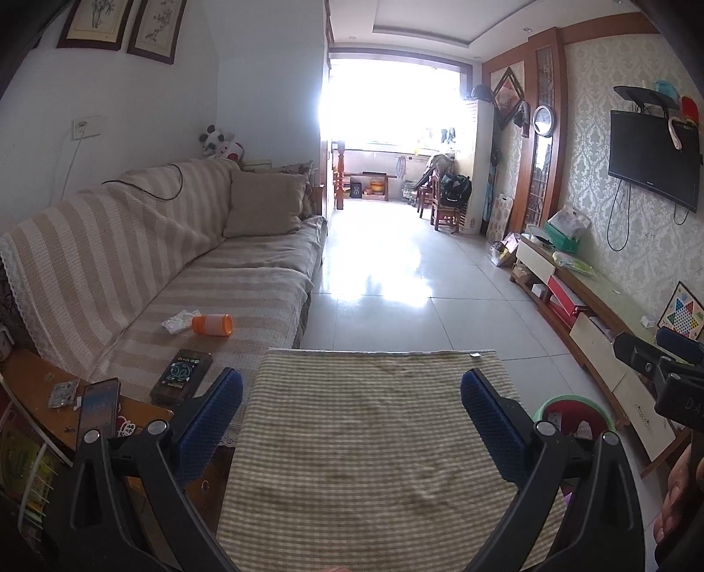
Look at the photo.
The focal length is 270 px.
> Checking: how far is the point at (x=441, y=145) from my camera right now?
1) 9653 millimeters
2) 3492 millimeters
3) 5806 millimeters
2)
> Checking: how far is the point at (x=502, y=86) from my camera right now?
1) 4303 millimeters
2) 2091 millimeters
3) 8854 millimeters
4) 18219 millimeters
2)
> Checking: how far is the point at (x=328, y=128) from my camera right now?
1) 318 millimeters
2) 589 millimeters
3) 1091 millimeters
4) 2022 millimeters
4)
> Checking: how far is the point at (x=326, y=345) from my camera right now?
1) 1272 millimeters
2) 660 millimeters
1)
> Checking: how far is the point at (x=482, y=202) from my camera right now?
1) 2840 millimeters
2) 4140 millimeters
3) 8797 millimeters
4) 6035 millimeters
1)
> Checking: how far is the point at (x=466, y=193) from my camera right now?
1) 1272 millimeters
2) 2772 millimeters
2)
